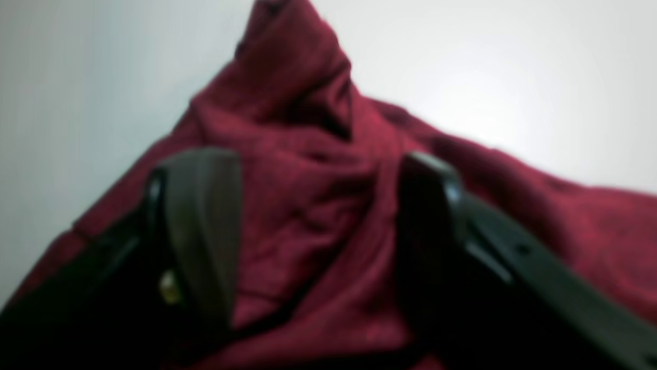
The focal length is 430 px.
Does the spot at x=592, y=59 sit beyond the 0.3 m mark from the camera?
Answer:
No
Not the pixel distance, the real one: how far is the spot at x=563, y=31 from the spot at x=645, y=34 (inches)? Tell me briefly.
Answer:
The spot at x=563, y=31 and the spot at x=645, y=34 are 1.4 in apart.
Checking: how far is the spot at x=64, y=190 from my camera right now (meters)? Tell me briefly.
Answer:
Relative to the camera, the spot at x=64, y=190 sits at a depth of 0.225 m.
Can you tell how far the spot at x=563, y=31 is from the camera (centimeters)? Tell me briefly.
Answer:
Seen from the camera, the spot at x=563, y=31 lies at a depth of 21.6 cm.
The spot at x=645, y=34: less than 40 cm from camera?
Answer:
Yes
